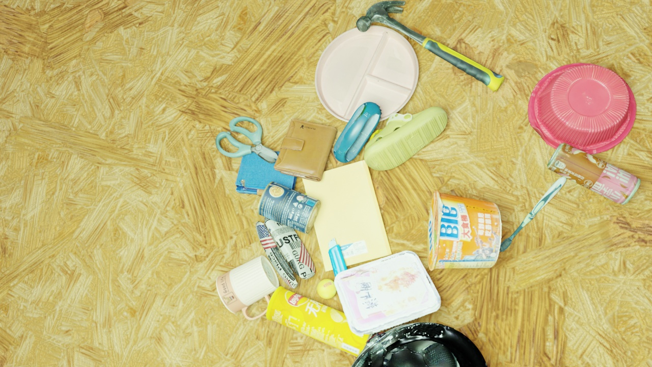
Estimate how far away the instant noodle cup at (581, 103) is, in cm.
89.6
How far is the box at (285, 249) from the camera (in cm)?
98.8
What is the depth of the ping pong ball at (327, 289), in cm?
95.4
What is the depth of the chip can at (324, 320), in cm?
92.9
